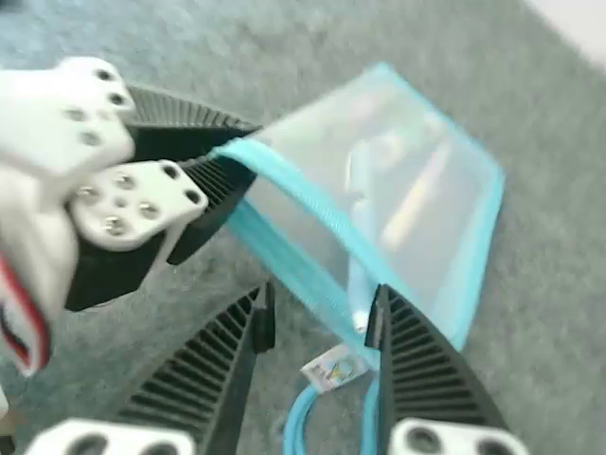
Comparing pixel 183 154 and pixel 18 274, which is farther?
pixel 183 154

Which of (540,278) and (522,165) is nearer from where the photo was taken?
(540,278)

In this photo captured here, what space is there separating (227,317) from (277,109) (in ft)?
0.76

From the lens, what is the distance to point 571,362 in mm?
273

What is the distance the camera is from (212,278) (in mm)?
257

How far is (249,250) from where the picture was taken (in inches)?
10.50

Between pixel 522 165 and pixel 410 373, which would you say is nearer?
pixel 410 373

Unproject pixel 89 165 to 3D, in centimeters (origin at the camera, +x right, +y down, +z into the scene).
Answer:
(-5.7, -1.6, 11.0)

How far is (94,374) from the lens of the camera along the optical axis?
0.23 m

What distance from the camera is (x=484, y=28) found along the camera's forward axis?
1.254 feet

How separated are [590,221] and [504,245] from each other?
7.7 centimetres

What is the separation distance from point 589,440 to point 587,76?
300 millimetres

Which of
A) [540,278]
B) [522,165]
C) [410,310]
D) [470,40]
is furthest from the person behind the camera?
[470,40]

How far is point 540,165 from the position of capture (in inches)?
13.06

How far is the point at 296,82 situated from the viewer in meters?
0.33

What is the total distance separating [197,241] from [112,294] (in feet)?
0.10

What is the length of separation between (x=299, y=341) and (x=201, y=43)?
9.15 inches

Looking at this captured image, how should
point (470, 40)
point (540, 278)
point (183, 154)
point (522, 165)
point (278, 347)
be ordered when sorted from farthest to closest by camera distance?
point (470, 40)
point (522, 165)
point (540, 278)
point (278, 347)
point (183, 154)

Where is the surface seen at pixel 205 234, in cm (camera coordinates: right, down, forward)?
(-3.5, 0.2, 14.0)

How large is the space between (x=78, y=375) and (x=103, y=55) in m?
0.22

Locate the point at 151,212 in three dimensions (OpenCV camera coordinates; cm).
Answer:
(-4.5, -0.4, 12.0)

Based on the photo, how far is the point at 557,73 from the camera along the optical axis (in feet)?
1.23

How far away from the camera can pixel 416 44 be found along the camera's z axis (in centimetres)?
36.1
